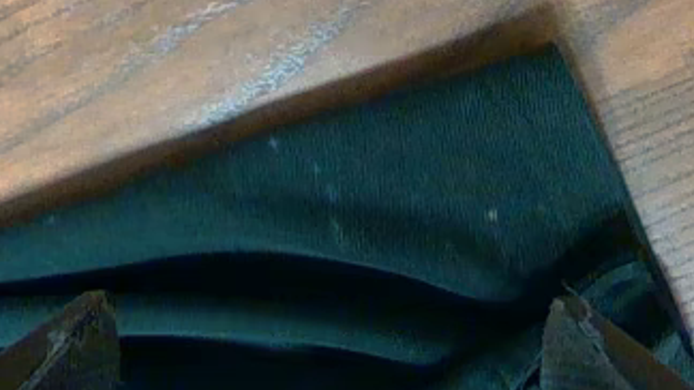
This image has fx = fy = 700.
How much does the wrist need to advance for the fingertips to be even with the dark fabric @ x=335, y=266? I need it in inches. 3.6 in
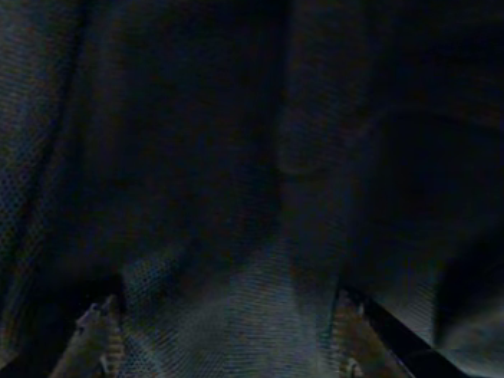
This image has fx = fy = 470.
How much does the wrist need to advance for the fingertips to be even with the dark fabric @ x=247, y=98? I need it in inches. 0.5 in
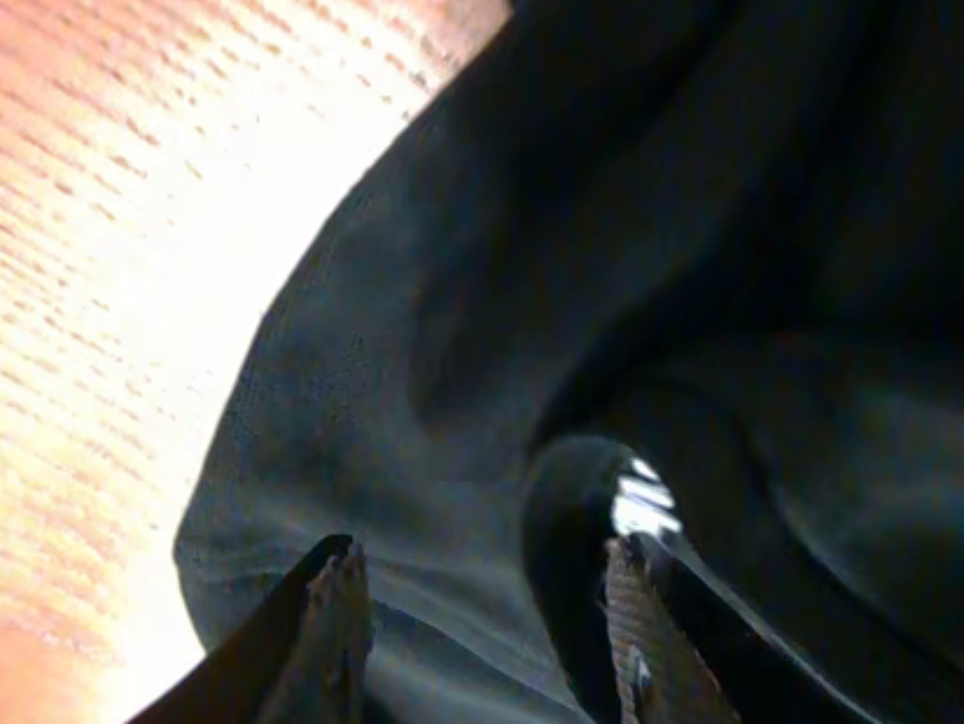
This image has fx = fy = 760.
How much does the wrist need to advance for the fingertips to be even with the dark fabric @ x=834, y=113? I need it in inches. 0.8 in
